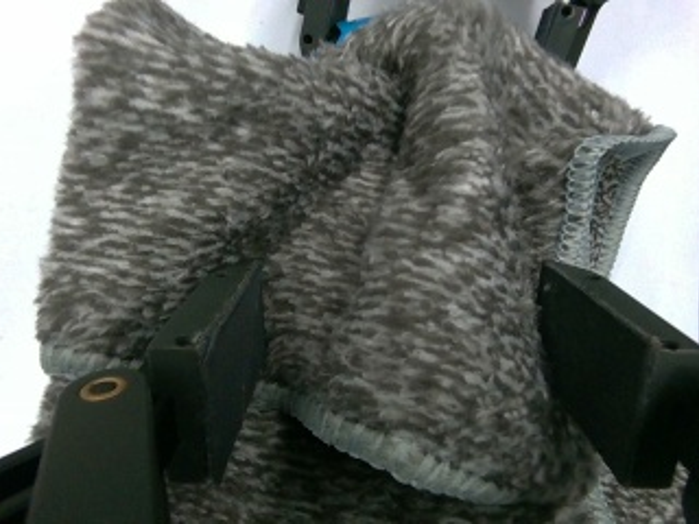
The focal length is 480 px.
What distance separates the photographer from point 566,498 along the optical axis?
0.270 ft

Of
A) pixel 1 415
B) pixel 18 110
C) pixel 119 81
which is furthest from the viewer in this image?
pixel 18 110

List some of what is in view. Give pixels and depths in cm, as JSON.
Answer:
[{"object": "cloth", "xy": [376, 219], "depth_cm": 9.7}]

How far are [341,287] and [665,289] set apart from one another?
11.7 centimetres

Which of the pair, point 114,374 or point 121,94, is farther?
point 121,94

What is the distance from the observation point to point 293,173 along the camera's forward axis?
3.94 inches

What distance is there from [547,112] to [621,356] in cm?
5.7

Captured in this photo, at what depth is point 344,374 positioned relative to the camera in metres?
0.099

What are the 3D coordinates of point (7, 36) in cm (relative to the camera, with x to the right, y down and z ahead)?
(-13.1, -8.7, 18.3)

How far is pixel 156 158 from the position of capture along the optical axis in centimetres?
9.5

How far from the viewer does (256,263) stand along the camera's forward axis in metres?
0.098

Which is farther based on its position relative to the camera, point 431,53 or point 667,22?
point 667,22

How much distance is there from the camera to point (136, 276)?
3.61 inches

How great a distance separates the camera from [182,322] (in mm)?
73

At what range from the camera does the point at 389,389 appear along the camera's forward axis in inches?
3.61

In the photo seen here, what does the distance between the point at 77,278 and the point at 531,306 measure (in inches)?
3.44

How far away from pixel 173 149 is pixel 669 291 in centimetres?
15.4

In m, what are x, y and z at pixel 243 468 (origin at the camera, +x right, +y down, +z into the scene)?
(-0.023, 0.045, 0.102)
